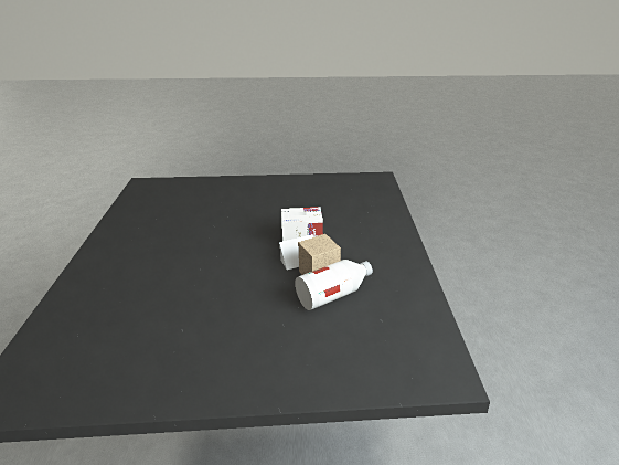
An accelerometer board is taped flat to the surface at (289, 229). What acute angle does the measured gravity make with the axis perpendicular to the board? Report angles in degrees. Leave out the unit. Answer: 90
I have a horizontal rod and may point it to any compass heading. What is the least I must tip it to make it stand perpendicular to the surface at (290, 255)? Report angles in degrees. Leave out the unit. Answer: 41
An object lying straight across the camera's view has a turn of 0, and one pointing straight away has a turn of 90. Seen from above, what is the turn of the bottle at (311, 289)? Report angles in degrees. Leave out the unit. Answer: 30
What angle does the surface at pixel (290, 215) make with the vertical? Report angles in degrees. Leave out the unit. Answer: 88
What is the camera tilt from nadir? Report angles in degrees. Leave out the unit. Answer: 58
